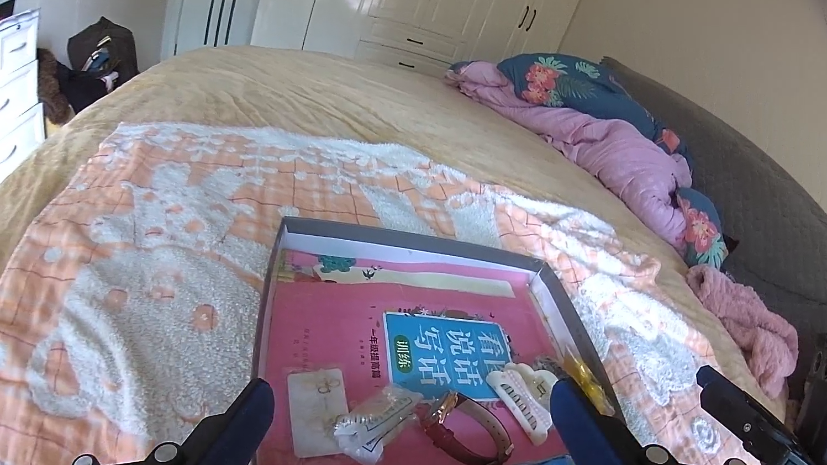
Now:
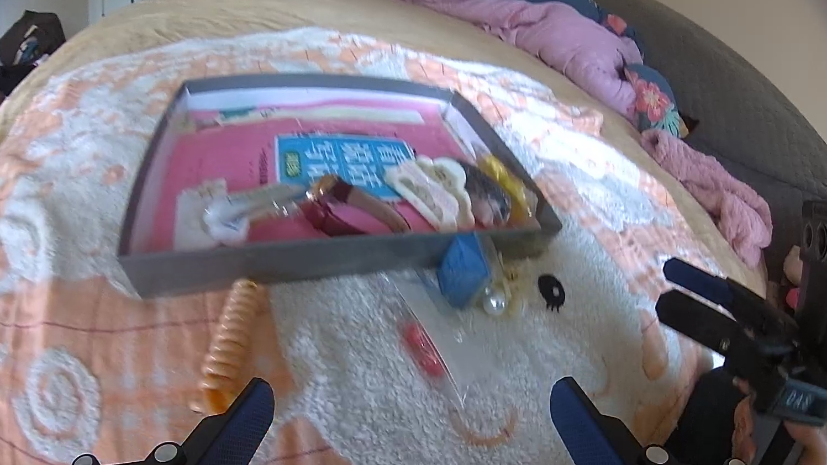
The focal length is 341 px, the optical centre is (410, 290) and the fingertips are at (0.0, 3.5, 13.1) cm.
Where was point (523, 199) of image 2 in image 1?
[602, 408]
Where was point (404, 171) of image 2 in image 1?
[507, 378]
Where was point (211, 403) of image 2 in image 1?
out of view
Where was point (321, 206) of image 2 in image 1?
[444, 429]
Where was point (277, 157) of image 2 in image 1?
[387, 342]
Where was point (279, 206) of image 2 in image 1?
[403, 420]
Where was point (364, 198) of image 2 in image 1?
[473, 407]
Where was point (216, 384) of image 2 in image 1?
out of view
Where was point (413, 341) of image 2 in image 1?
out of view
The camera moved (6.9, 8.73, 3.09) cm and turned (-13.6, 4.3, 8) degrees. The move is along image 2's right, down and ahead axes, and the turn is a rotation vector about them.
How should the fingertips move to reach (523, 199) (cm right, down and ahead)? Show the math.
Match in image 1: (602, 408)
Lens distortion: too large to triangulate
Depth by eye ≈ 24.9 cm
Right of the camera ≈ 8.9 cm
Down from the camera ≈ -7.1 cm
Offset = (right, down, depth) − fingertips = (8.9, -7.1, 24.9) − (0.0, 3.5, 13.1) = (8.9, -10.6, 11.8) cm
Between the fingers? no
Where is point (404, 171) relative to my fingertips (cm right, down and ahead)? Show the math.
Match in image 1: (507, 378)
Lens distortion: too large to triangulate
Depth by eye ≈ 24.7 cm
Right of the camera ≈ -0.5 cm
Down from the camera ≈ -9.0 cm
Offset = (right, down, depth) − fingertips = (-0.5, -9.0, 24.7) − (0.0, 3.5, 13.1) = (-0.5, -12.5, 11.6) cm
Between the fingers? no
